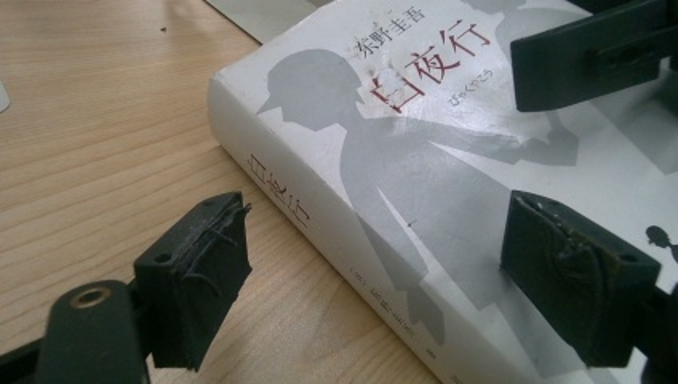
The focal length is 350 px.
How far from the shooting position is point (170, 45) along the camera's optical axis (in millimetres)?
221

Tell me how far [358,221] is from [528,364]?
6.3cm

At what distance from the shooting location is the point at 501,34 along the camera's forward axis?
0.499 feet

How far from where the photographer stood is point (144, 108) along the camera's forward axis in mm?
179

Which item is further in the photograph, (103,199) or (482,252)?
(103,199)

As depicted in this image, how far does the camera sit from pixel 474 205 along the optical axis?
4.53 inches

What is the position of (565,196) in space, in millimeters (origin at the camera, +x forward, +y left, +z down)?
(113, -74, 1)

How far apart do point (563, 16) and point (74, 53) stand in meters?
0.26

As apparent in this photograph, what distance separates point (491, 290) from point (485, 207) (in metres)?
0.03

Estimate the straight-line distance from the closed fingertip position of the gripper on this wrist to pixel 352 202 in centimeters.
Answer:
0.9

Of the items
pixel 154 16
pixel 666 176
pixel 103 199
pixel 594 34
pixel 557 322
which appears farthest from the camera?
pixel 154 16

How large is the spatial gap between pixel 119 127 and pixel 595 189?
0.20 m

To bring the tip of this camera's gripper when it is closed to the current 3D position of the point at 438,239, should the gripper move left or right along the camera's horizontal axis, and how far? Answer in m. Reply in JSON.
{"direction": "right", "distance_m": 0.023}

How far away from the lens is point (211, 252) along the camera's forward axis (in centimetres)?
7.2

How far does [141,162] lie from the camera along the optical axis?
15.6 centimetres

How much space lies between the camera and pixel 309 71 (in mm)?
145

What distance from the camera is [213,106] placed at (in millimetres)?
151

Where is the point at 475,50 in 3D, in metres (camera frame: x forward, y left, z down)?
(0.148, -0.058, -0.061)

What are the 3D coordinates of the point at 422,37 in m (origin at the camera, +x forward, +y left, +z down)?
(0.151, -0.037, -0.068)

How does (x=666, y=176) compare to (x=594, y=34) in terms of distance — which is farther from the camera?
(x=666, y=176)

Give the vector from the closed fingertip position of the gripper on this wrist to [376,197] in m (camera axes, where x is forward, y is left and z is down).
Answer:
(0.007, -0.003, -0.006)

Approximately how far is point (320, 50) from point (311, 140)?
0.150 ft

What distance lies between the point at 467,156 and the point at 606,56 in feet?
0.16

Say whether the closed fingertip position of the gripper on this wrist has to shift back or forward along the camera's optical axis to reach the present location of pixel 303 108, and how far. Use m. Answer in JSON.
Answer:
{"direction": "forward", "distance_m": 0.024}

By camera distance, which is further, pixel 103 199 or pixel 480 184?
pixel 103 199

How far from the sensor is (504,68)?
0.14 metres

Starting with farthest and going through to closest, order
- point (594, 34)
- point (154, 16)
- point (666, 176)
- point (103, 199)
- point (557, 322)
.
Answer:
point (154, 16)
point (103, 199)
point (666, 176)
point (594, 34)
point (557, 322)
